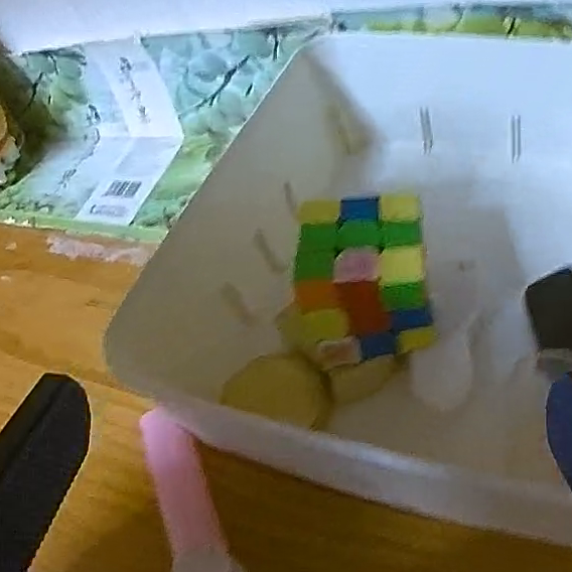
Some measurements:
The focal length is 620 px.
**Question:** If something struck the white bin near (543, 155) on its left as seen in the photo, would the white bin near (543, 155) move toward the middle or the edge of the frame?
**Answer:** The edge

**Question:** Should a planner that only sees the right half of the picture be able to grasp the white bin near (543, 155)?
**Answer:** Yes

